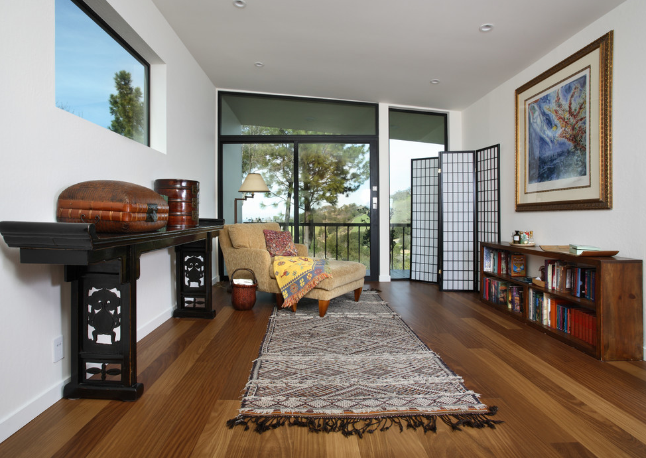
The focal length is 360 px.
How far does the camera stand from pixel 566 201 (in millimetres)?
3052

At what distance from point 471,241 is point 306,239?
217 centimetres

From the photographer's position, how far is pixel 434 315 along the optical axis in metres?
3.32

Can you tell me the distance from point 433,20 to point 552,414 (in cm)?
274

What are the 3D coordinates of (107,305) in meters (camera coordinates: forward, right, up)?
(1.79, -1.07, -0.38)

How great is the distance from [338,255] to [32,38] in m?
4.06

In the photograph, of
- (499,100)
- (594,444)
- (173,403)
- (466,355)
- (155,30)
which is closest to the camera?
(594,444)

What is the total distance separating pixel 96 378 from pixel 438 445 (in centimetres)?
169

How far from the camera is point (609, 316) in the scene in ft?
7.63

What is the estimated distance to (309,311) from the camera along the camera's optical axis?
345cm

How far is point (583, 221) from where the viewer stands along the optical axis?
2883 mm

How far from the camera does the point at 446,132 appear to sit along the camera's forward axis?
17.0ft

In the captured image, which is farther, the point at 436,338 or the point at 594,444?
the point at 436,338

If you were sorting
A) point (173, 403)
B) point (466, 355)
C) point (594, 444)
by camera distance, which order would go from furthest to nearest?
point (466, 355) → point (173, 403) → point (594, 444)

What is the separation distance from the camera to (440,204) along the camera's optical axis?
182 inches

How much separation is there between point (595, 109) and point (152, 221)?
3.22 meters

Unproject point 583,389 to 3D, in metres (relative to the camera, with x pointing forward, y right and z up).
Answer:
(1.88, 1.35, -0.83)

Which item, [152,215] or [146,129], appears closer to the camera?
[152,215]

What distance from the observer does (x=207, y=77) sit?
4451 millimetres

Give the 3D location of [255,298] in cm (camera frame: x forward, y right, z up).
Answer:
(355, -66, -68)

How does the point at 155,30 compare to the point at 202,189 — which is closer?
the point at 155,30

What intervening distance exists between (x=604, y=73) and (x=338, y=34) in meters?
2.06

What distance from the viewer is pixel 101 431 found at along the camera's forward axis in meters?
1.49
